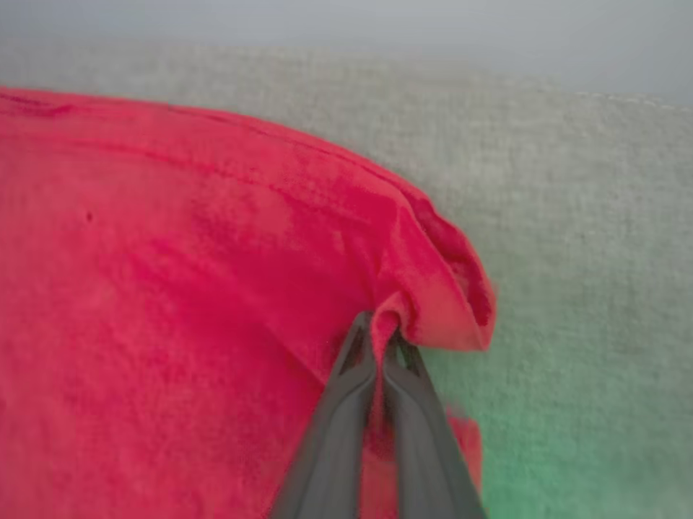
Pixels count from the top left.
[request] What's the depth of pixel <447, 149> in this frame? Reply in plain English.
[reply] Looks like 5.3 in.
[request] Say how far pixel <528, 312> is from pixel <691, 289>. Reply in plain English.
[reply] 2.5 in
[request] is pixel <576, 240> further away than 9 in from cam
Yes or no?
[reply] No
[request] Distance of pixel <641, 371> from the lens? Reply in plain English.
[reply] The camera is 4.5 in from pixel <641, 371>.
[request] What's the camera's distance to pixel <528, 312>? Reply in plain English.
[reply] Close to 4.7 in.
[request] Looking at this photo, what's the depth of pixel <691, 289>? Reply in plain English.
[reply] Roughly 4.6 in.
